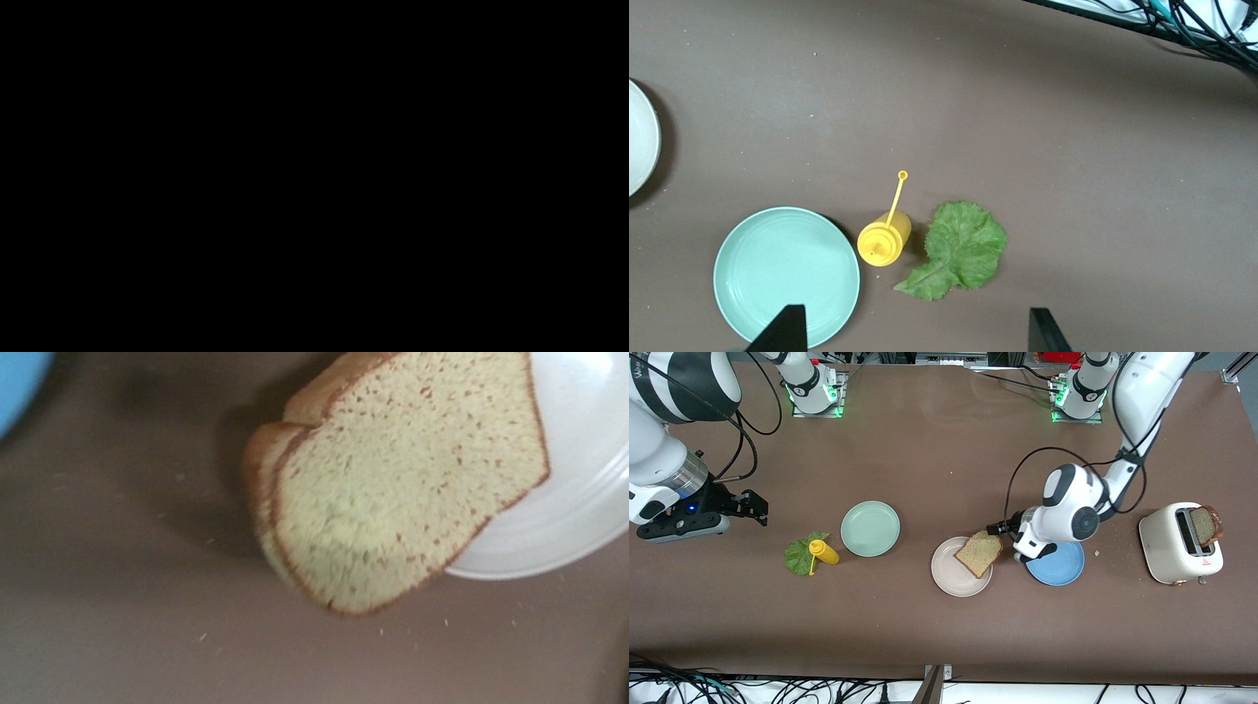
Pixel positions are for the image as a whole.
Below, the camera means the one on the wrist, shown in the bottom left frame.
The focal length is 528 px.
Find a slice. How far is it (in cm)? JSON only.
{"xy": [408, 490], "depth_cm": 21.9}
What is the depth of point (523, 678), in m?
0.369
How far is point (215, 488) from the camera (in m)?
0.244
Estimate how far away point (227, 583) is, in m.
0.272
